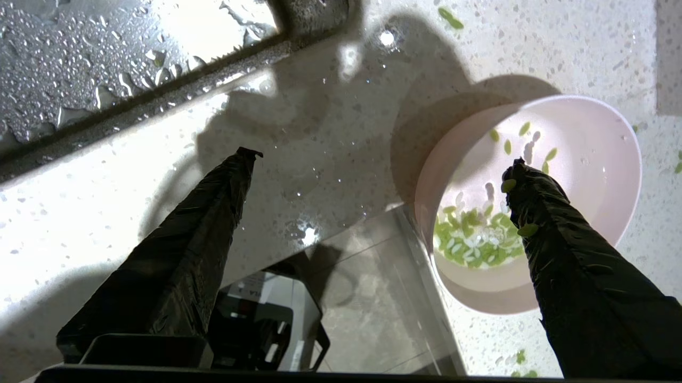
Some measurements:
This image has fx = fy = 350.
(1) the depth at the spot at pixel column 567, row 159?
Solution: Roughly 243 mm.
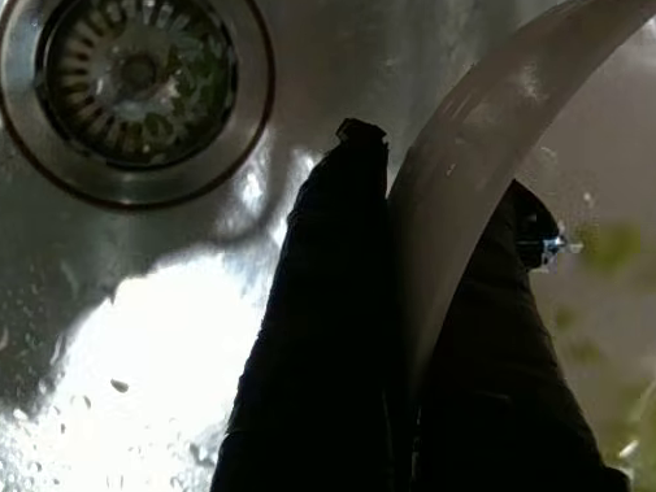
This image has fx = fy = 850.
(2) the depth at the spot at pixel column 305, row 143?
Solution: Roughly 383 mm.
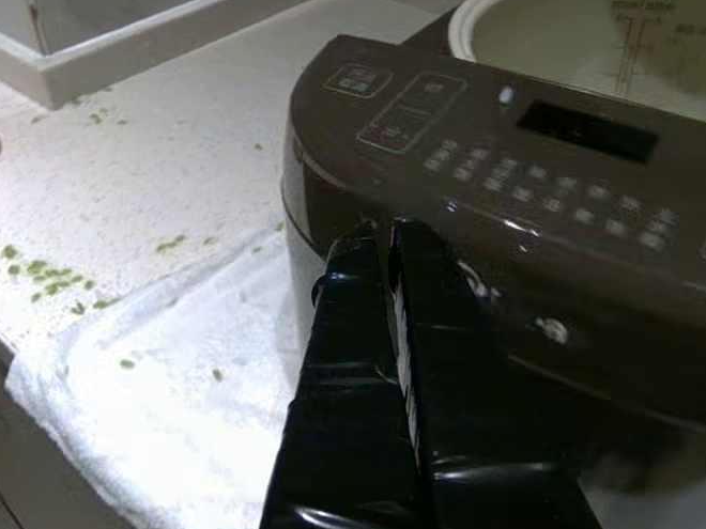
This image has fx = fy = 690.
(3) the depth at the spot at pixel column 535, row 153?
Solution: Roughly 220 mm.
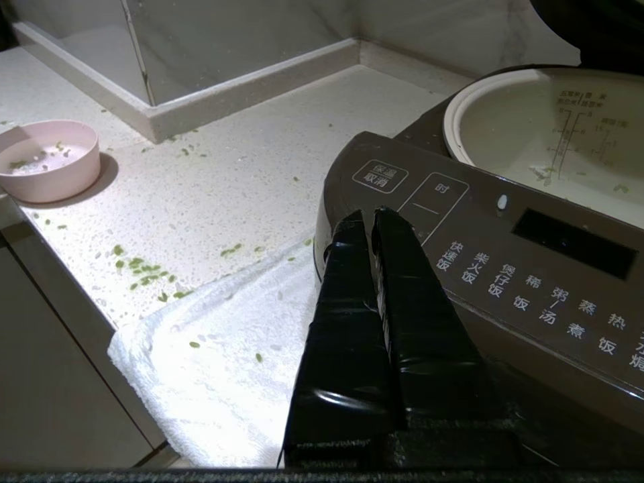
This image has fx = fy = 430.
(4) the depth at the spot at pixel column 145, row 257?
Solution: Roughly 435 mm.
